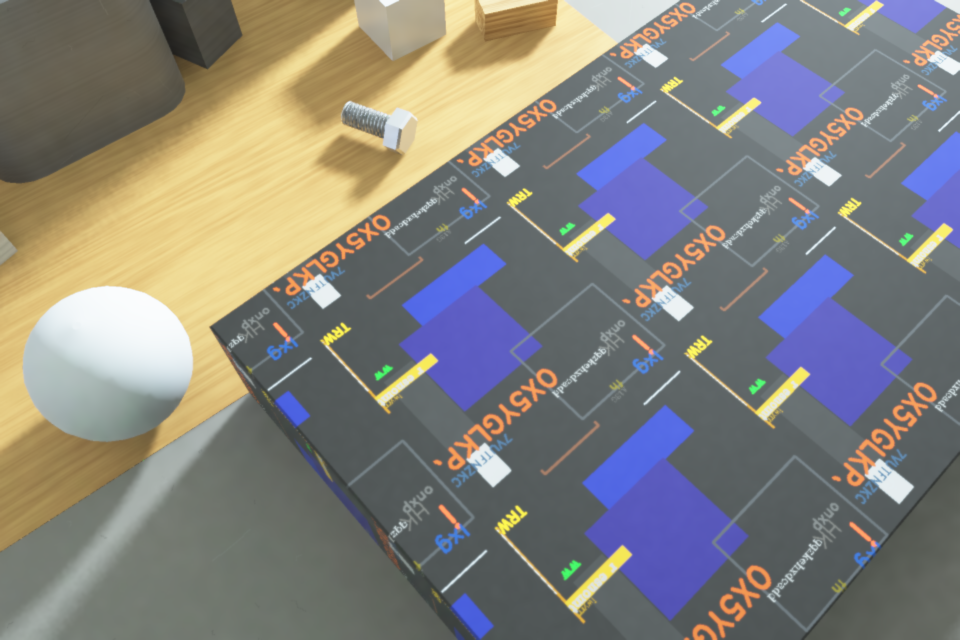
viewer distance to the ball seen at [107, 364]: 11 inches
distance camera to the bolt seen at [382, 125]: 15 inches
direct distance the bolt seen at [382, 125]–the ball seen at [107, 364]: 7 inches
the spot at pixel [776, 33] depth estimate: 14 inches
